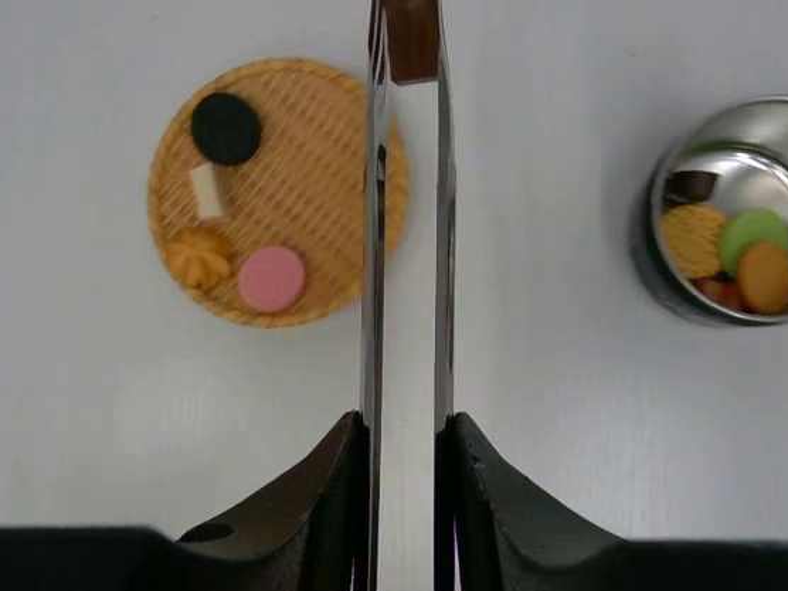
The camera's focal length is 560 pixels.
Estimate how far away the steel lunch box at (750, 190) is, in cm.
29.6
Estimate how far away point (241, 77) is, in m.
0.366
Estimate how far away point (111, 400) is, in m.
0.388
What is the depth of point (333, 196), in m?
0.365
